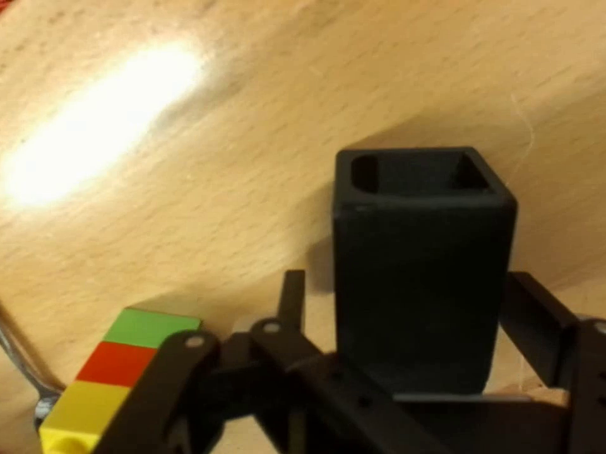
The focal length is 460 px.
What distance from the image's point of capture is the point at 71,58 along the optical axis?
141 mm

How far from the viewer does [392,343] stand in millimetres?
131

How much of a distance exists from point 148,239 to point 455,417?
0.120 meters

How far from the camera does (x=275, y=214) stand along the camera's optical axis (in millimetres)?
159

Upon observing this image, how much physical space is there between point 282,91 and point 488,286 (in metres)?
0.081

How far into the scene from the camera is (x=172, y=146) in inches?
5.93

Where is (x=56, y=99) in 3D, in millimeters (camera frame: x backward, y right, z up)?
(-147, -76, 39)

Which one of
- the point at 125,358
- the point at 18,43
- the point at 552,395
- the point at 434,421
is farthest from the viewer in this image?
the point at 552,395

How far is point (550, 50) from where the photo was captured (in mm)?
128

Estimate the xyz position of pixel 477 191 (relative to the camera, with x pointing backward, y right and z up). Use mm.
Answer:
(-113, 43, 9)

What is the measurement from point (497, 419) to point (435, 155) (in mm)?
75

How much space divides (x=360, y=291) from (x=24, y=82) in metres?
0.120

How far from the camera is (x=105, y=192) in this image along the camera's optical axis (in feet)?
0.527

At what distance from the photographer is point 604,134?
0.137 m

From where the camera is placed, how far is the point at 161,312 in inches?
7.19

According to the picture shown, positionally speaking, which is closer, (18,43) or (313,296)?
(18,43)

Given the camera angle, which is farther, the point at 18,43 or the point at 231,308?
the point at 231,308

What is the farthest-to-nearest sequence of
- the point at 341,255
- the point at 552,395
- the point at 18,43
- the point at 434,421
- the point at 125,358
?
1. the point at 552,395
2. the point at 125,358
3. the point at 18,43
4. the point at 341,255
5. the point at 434,421

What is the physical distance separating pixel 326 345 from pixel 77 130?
4.60 inches

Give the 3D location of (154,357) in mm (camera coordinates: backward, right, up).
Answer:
(-108, -34, -30)

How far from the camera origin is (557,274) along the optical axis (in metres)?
0.161

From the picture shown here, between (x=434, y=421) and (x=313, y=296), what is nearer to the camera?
(x=434, y=421)

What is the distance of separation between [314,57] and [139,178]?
7.0cm
